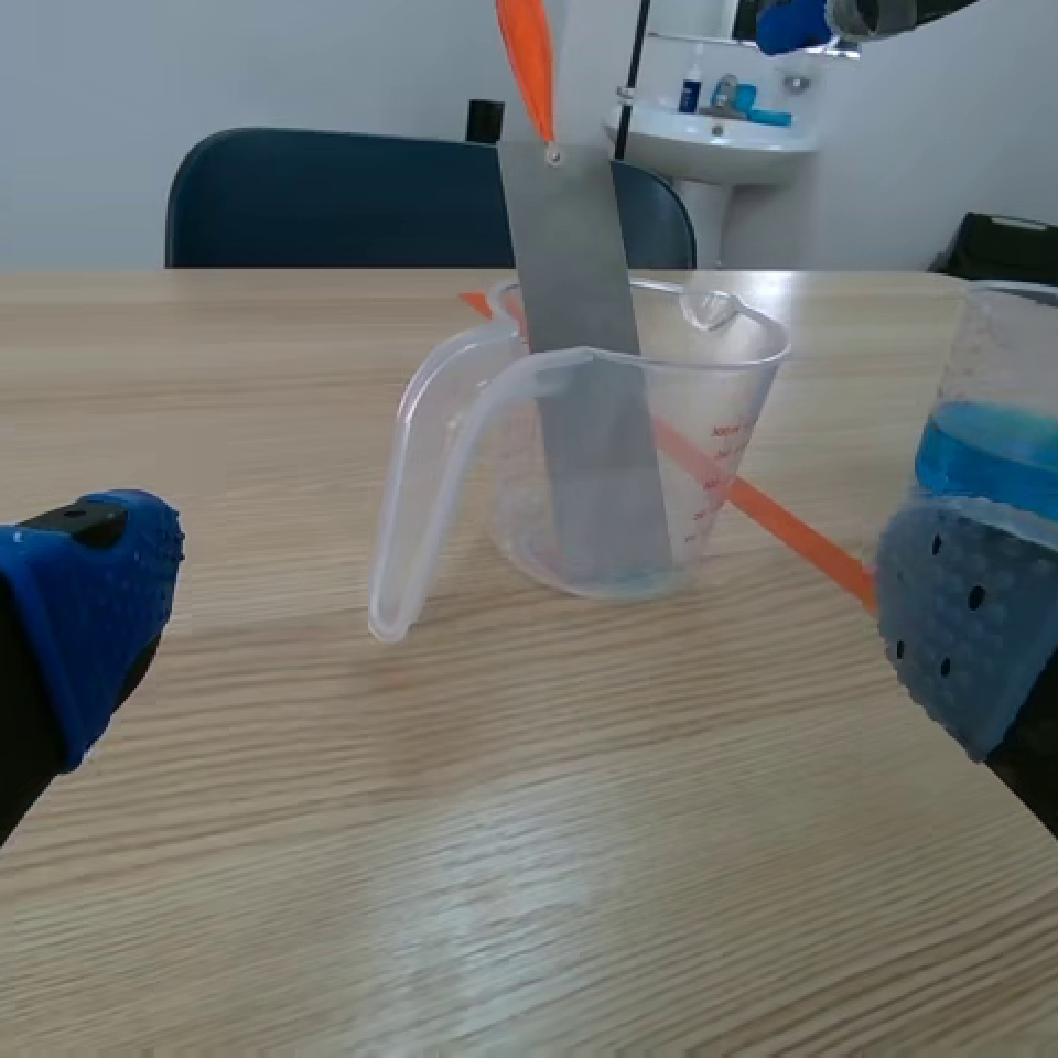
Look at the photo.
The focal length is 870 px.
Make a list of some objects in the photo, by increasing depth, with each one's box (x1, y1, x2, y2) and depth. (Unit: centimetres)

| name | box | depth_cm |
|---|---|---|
| clear plastic measuring cup | [370, 280, 789, 641] | 25.0 |
| orange strip | [496, 0, 555, 143] | 28.6 |
| orange strip | [461, 291, 877, 615] | 32.7 |
| dark blue chair | [165, 128, 697, 269] | 65.4 |
| white sink | [606, 104, 816, 187] | 198.4 |

